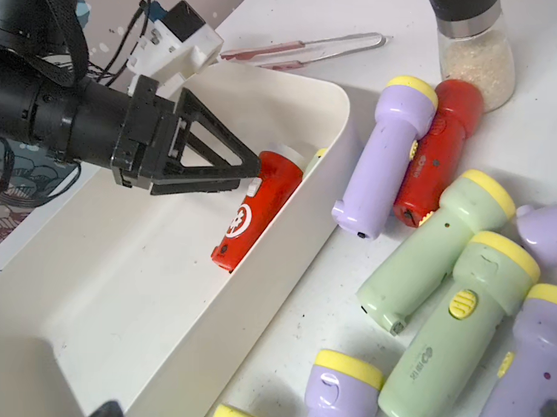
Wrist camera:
- which nearer point (36, 354) or point (105, 152): point (105, 152)
- which nearer point (339, 372) or point (196, 200): point (339, 372)
- which nearer point (408, 365) or point (374, 159): point (408, 365)
- measured depth of point (187, 280) (cm): 41.2
- Euclidean distance point (187, 280) to point (339, 372) (cm): 21.0
